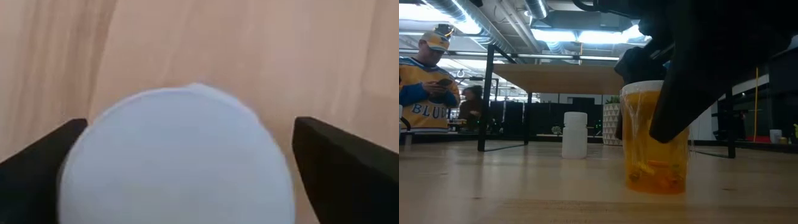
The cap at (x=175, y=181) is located 0.04 meters from the end effector's fingertips.
